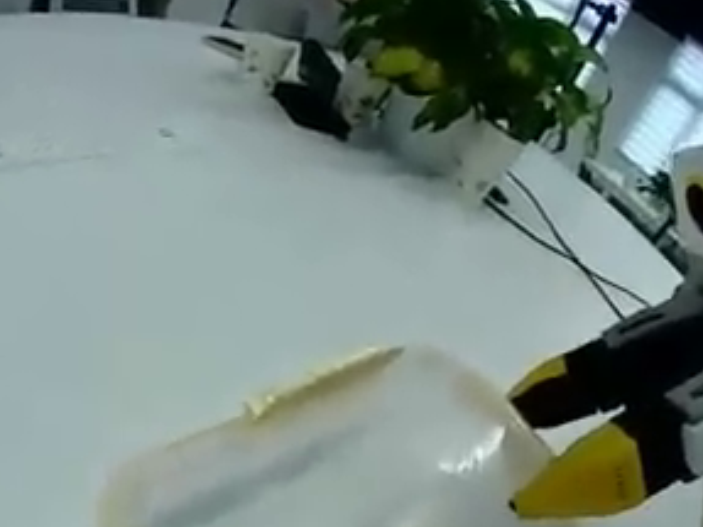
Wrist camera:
Q: So how far is the spot at column 525, row 231 from the spot at column 677, row 251?
A: 2325mm B: 4890mm
A: A
Q: Verify: the spot at column 74, row 236 has smaller depth from the camera than the spot at column 23, row 52.
A: No B: Yes
A: B
Q: From this vantage point, how far off is the spot at column 682, row 288?
A: 95mm B: 63mm C: 217mm D: 144mm
A: C
